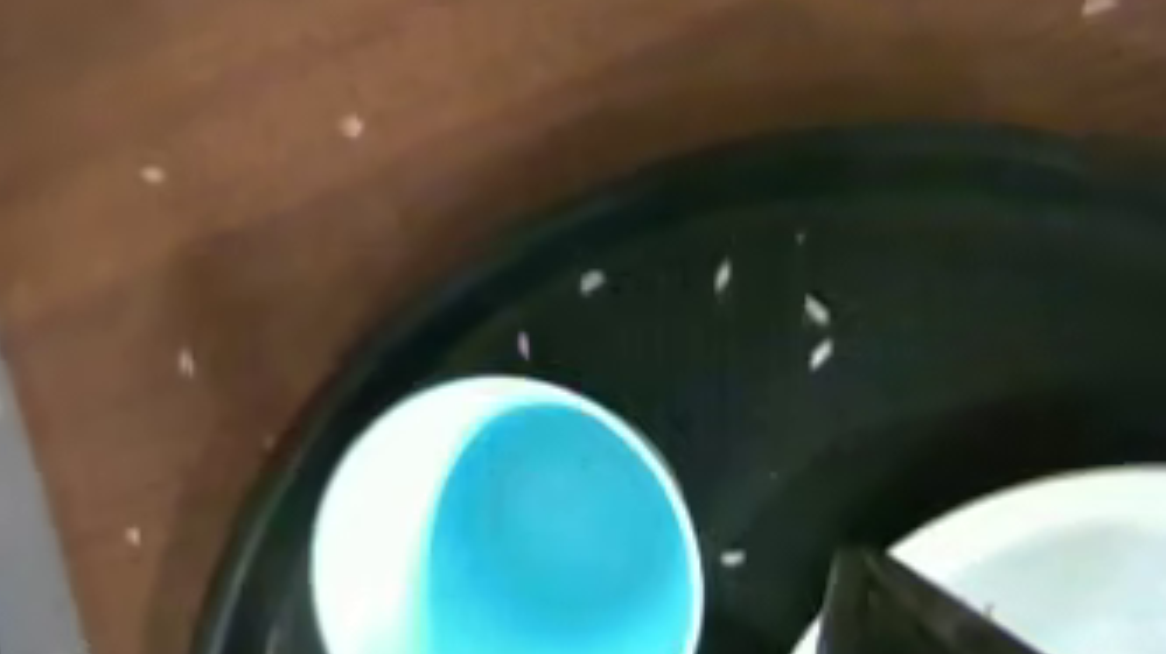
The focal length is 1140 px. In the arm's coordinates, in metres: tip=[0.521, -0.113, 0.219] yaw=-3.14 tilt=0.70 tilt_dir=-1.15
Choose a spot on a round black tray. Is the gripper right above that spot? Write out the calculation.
Round black tray: pixel (1101, 309)
Where the gripper would land: (674, 475)
Gap right in the image ≈ 0.101 m
Gap up in the image ≈ 0.042 m
Image right, in the arm's axes = (cos(yaw), sin(yaw)) = (cos(-3.14), sin(-3.14)) = (-1.000, -0.002)
Image up, in the arm's axes = (-sin(yaw), cos(yaw)) = (0.002, -1.000)
Move = gap right × image right + gap up × image up = 0.101 × (-1.000, -0.002) + 0.042 × (0.002, -1.000) = (-0.101, -0.042) m
New position = tip + move = (0.521, -0.113) + (-0.101, -0.042) = (0.420, -0.155) m
Distance to move = √((-0.101)² + (-0.042)²) = 0.109 m
Lined up (within 0.02 m)? 0.109 ≥ 0.02, so no
